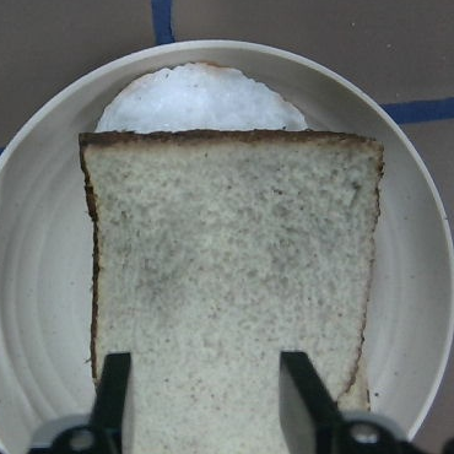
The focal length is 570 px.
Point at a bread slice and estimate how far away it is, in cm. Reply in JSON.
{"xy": [236, 234], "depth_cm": 20.0}
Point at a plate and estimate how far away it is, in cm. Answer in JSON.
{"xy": [26, 257], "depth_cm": 22.6}
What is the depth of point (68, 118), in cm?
21.7
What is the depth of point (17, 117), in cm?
23.5
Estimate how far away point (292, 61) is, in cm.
22.4
